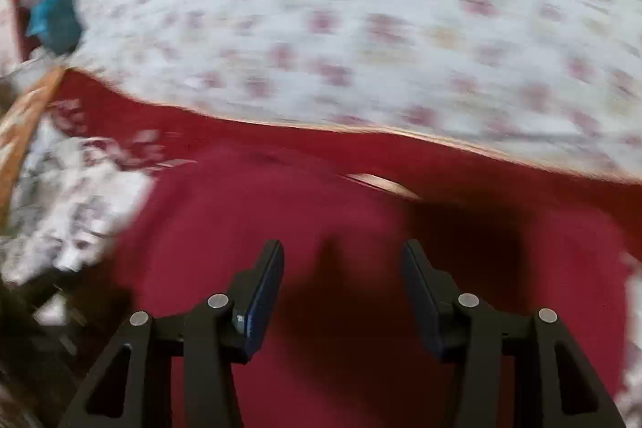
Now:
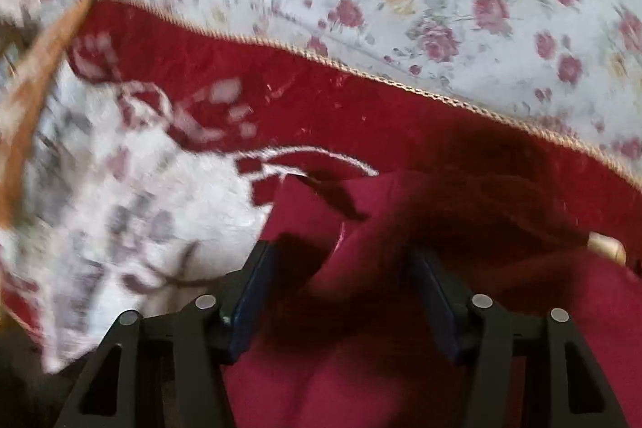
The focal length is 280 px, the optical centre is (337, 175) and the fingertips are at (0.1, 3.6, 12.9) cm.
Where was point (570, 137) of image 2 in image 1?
[365, 124]
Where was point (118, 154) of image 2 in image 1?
[80, 183]
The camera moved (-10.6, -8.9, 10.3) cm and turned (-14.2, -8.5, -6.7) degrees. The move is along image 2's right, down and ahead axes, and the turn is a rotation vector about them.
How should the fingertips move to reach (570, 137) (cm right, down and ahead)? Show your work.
Match in image 1: (365, 124)
Lens distortion: too large to triangulate
Depth by eye ≈ 16.1 cm
Right of the camera ≈ 18.3 cm
Down from the camera ≈ -3.0 cm
From the fingertips = (right, down, depth) - fingertips = (18.3, -3.0, 16.1) - (0.1, 3.6, 12.9) = (18.2, -6.6, 3.2) cm
Would closing now pinch that exact spot? no
